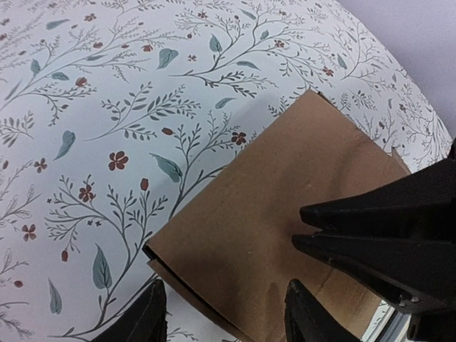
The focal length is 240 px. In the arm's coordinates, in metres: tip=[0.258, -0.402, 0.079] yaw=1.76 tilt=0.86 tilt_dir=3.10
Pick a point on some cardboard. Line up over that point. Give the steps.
Cardboard: at (225, 253)
Where the gripper would land: (214, 287)
Offset right in the image ≈ 0.006 m
Offset up in the image ≈ 0.018 m
Image right, in the arm's axes = (cos(yaw), sin(yaw)) = (cos(1.76), sin(1.76)) = (-0.188, 0.982)
Image up, in the arm's axes = (-sin(yaw), cos(yaw)) = (-0.982, -0.188)
Move = offset right × image right + offset up × image up = 0.006 × (-0.188, 0.982) + 0.018 × (-0.982, -0.188) = (-0.019, 0.003) m
Target = tip + move = (0.258, -0.402) + (-0.019, 0.003) = (0.239, -0.399) m
Distance to move = √((-0.019)² + 0.003²) = 0.019 m
Already lined up (within 0.02 m)? 0.019 < 0.02, so yes
